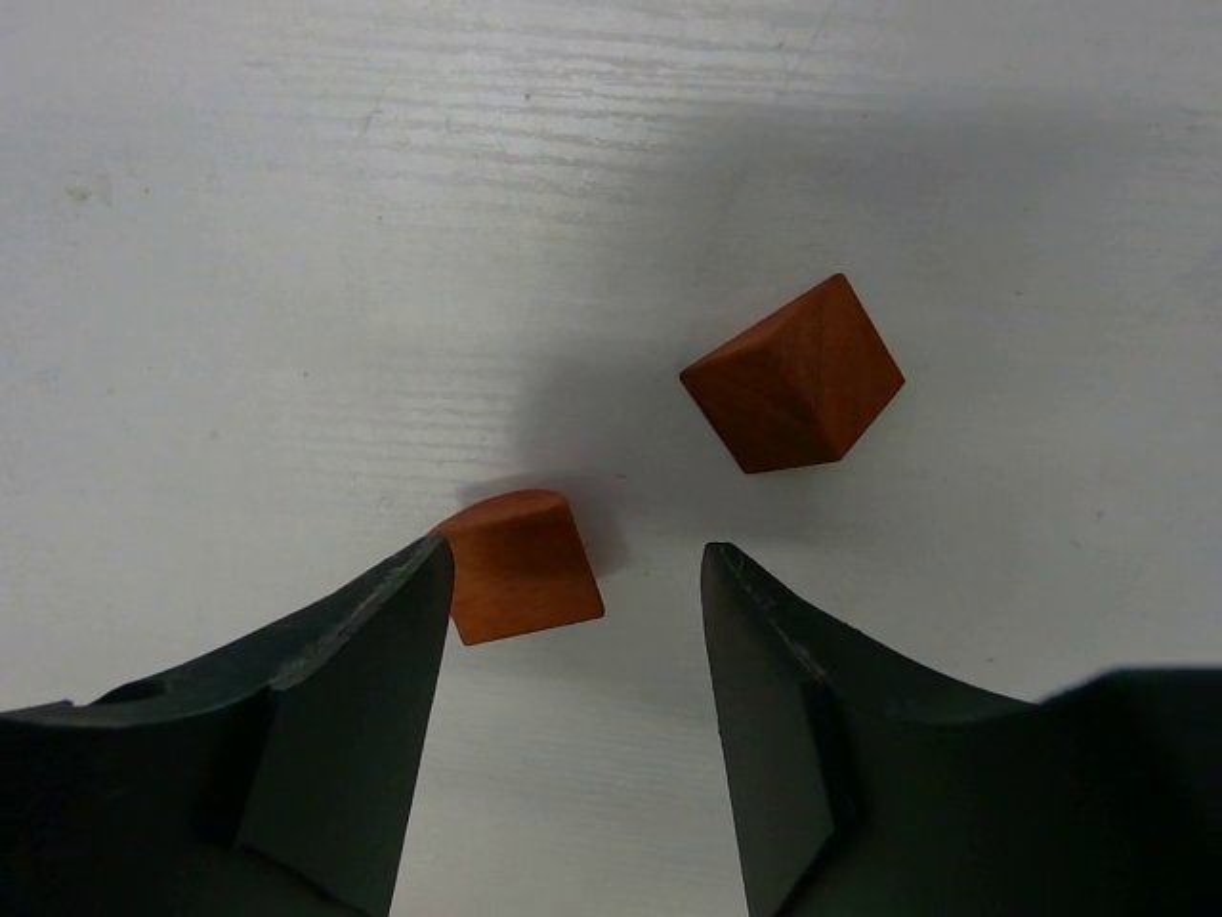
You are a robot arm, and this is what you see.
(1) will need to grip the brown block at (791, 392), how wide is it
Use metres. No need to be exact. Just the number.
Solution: 0.04
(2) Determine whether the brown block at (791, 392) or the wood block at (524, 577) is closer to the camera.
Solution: brown block
